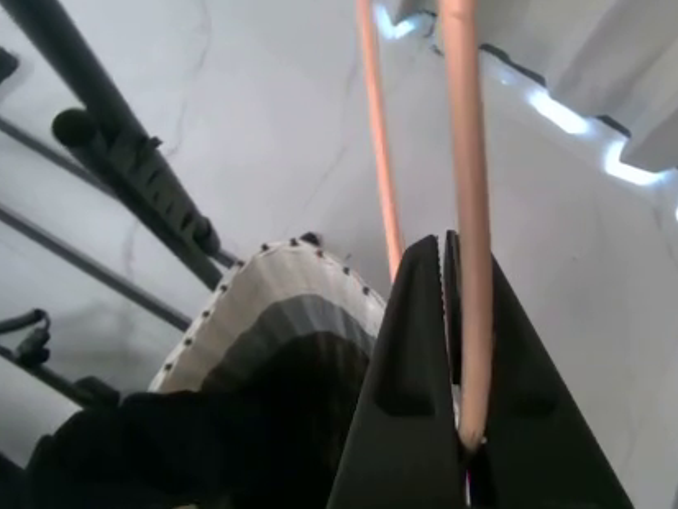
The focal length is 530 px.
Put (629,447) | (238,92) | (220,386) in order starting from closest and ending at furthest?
(220,386) → (629,447) → (238,92)

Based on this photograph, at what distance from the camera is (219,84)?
118.3 cm

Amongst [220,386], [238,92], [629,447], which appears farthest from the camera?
[238,92]

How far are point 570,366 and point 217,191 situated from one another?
81.5 cm

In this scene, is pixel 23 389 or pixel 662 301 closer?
pixel 23 389

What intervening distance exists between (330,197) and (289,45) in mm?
375

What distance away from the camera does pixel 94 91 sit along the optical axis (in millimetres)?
314

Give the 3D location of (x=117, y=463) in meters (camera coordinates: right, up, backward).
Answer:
(-0.200, -0.191, -0.496)

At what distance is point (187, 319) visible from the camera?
104.2 cm

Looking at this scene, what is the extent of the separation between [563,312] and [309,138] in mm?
659

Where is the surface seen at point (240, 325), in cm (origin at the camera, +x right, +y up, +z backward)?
(-12.3, -9.1, -68.6)

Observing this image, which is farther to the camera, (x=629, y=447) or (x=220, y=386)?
(x=629, y=447)

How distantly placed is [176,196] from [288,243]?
0.640 ft

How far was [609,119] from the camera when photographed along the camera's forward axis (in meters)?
1.161

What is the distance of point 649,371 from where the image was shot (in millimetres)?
1047

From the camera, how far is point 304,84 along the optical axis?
1.191 meters

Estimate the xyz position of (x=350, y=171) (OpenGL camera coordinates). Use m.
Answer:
(0.026, 0.176, -1.140)

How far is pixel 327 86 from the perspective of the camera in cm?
119.1

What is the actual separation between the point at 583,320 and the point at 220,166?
2.723ft

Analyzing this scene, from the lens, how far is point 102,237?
108.4 cm

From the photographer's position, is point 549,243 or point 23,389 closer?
point 23,389

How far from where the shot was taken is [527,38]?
3.630 feet

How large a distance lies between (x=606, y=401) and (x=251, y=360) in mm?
742
